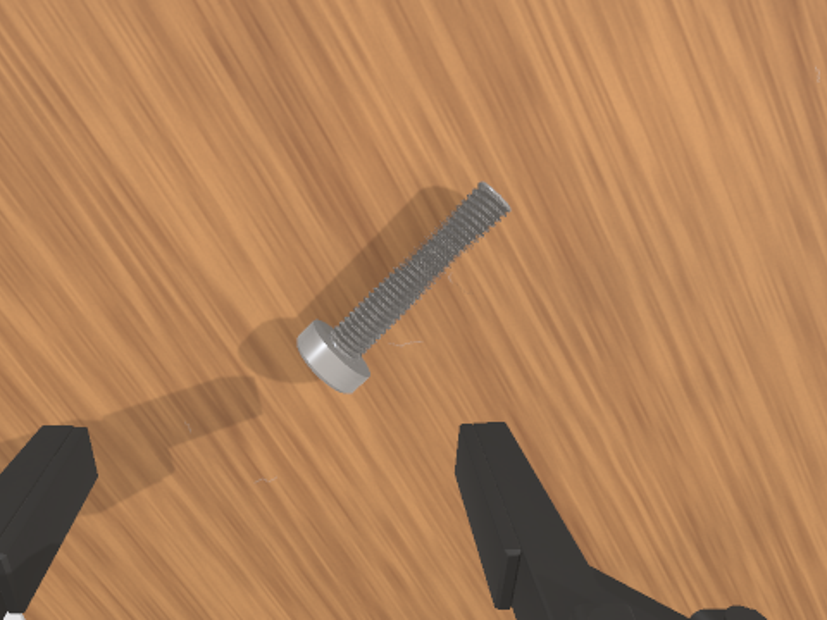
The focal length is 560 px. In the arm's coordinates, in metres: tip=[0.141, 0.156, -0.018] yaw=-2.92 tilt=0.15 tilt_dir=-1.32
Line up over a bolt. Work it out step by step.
Bolt: pixel (395, 295)
Going straight down, the gripper lands at: (292, 357)
Gap right in the picture ≈ 0.025 m
Gap up in the picture ≈ 0.020 m
Picture right, in the arm's axes = (cos(yaw), sin(yaw)) = (cos(-2.92), sin(-2.92)) = (-0.976, -0.220)
Picture up, in the arm's axes = (-sin(yaw), cos(yaw)) = (0.220, -0.976)
Move = gap right * picture right + gap up * picture up = 0.025 * (-0.976, -0.220) + 0.020 * (0.220, -0.976) = (-0.020, -0.025) m
Target = tip + move = (0.141, 0.156) + (-0.020, -0.025) = (0.121, 0.131) m
Distance to move = sqrt((-0.020)^2 + (-0.025)^2) = 0.032 m
Lined up already (within 0.02 m)? 0.032 >= 0.02, so no
